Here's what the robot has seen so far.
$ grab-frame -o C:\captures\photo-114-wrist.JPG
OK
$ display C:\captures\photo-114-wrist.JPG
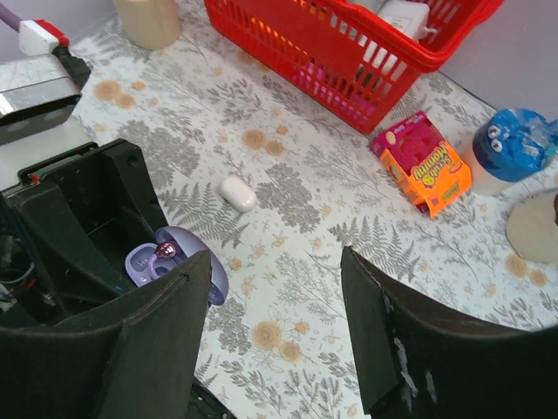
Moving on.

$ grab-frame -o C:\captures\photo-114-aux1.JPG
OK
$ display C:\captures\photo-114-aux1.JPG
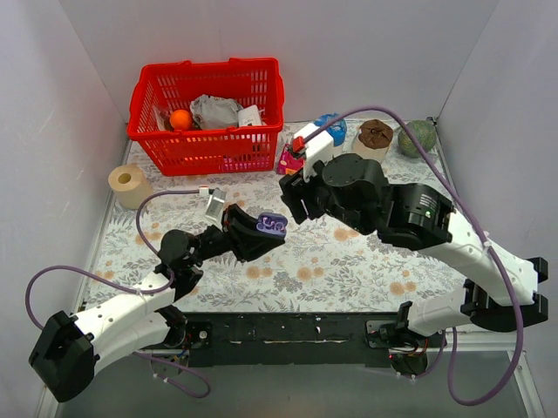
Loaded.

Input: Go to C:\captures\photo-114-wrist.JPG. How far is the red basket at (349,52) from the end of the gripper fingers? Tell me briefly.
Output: approx 41.7 cm
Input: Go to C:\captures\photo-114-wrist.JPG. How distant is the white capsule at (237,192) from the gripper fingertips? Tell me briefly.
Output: Roughly 40.7 cm.
